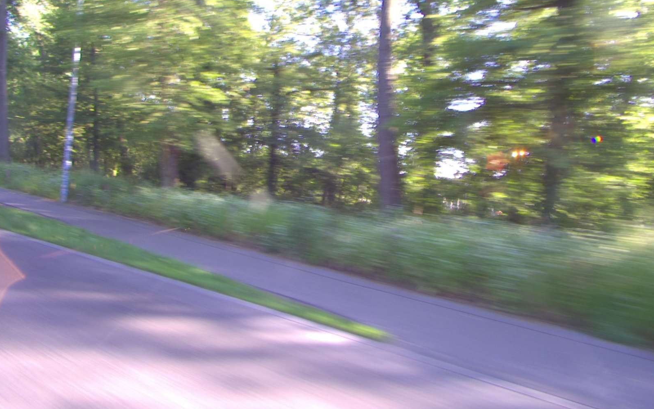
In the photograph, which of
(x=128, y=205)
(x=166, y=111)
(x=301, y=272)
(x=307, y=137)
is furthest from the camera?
(x=307, y=137)

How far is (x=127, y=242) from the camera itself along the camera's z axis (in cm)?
875

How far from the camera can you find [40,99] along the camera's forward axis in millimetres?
28145

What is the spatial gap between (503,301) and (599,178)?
850cm

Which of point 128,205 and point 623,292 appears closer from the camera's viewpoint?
point 623,292

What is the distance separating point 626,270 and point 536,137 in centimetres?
791

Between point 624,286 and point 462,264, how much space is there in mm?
2276

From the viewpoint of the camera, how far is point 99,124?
24.8 metres

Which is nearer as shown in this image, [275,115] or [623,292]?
[623,292]

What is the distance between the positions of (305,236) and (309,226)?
23 centimetres

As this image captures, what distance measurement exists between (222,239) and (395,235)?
465cm

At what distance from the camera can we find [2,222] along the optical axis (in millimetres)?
9203

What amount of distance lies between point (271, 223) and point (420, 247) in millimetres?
3815

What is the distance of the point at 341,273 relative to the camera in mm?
8083

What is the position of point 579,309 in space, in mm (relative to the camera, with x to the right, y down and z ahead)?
(3666, 1471, 6065)

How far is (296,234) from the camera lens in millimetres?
8802

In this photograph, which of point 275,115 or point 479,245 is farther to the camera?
point 275,115

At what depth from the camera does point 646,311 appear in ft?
18.9

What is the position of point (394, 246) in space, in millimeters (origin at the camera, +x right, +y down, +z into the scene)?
(1250, 761, 7649)

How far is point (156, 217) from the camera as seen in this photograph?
38.3 ft

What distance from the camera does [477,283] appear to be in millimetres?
7036

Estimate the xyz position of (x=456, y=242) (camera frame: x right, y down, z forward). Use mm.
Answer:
(2367, 669, 7533)

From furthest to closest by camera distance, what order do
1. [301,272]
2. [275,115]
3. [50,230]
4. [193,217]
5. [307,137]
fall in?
[275,115]
[307,137]
[193,217]
[50,230]
[301,272]
